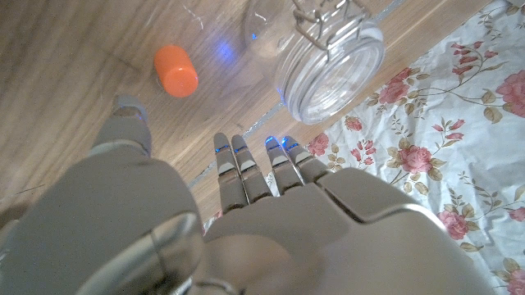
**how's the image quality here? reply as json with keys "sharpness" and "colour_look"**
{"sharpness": "a bit soft", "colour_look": "hazy and washed out"}

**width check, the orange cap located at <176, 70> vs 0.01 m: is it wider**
Yes.

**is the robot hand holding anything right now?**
no, the hand doesn't seem to be holding anything.

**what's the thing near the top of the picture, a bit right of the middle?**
it's a clear glass jar with a metal wire clasp.

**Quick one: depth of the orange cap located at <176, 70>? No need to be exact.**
Maybe 0.13 m.

